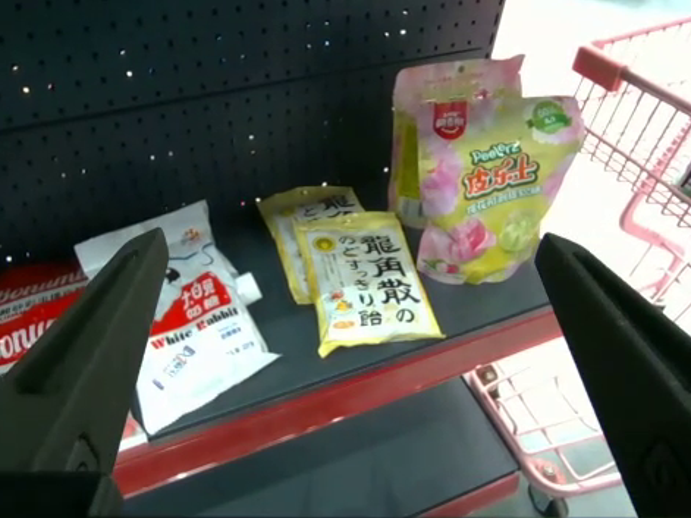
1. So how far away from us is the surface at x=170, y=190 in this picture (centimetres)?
Maybe 58.2 centimetres.
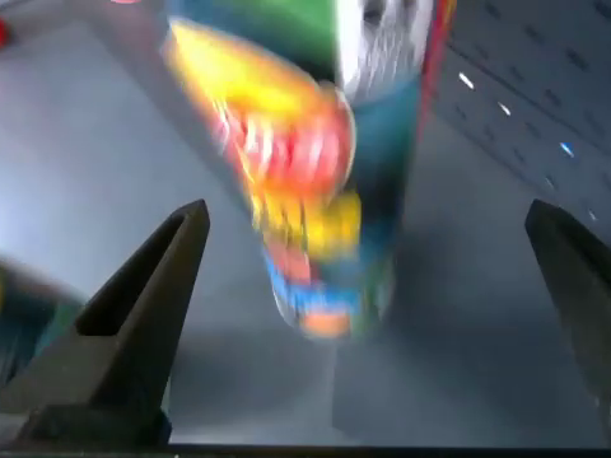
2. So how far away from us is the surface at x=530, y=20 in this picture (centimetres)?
Maybe 20.3 centimetres.
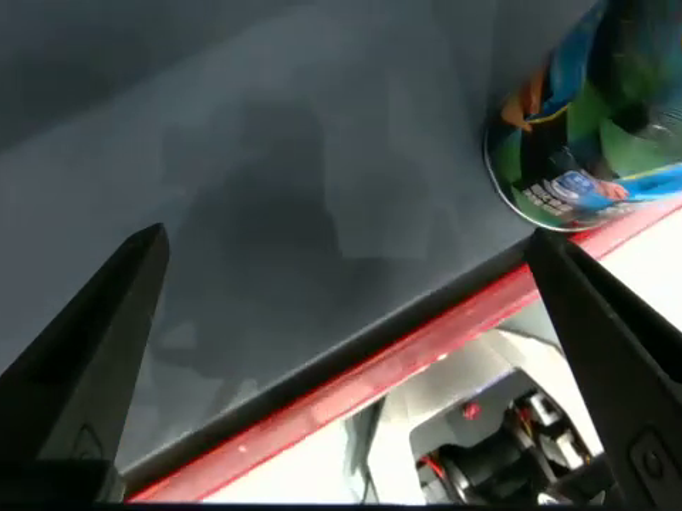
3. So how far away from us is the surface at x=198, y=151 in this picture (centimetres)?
Maybe 19.2 centimetres.
